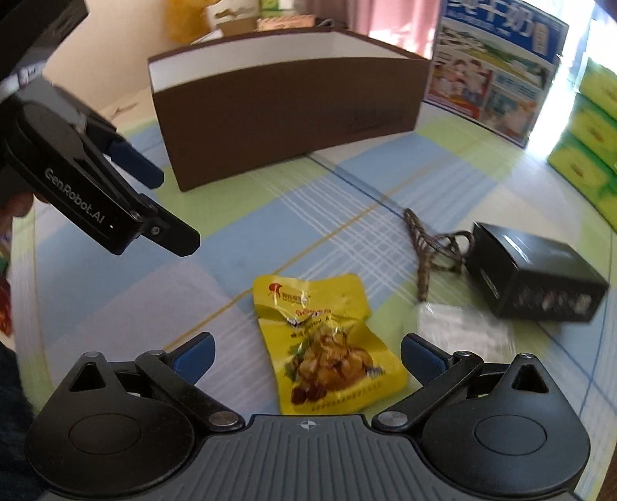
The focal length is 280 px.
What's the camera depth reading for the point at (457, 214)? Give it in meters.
0.272
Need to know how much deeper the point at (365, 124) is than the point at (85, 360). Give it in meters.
0.257
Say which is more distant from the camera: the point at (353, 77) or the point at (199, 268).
point at (353, 77)
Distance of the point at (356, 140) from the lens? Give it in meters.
0.339
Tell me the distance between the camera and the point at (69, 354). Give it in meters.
0.164
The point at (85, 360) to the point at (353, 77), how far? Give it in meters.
0.326
